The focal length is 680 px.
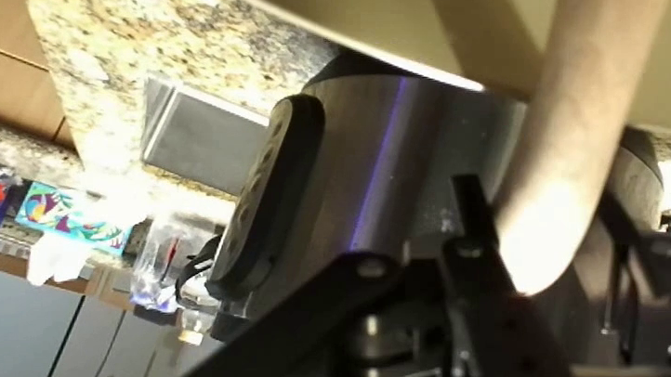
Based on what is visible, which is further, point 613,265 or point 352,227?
point 352,227

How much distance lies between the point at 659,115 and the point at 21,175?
157.6 centimetres

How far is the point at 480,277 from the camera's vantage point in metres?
0.117

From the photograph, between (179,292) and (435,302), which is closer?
(435,302)

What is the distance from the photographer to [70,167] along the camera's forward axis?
4.275ft

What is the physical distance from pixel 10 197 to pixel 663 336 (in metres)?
1.715

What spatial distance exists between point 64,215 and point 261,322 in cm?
160.1

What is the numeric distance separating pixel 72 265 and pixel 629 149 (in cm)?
151.7

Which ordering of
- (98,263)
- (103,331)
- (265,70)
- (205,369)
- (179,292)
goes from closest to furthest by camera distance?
(205,369), (265,70), (179,292), (98,263), (103,331)

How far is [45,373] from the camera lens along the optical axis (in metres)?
4.894

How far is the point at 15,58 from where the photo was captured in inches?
50.80

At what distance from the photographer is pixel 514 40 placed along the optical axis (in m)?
0.150

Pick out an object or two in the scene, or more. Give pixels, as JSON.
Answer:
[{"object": "pale handle", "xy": [613, 16]}]

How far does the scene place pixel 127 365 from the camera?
4997 millimetres

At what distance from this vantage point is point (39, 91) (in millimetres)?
1287

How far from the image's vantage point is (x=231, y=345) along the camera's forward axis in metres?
0.103

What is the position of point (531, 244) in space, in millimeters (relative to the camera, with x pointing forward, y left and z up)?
(146, -43, -12)

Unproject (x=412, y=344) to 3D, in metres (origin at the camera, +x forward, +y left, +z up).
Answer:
(0.121, -0.014, -0.028)
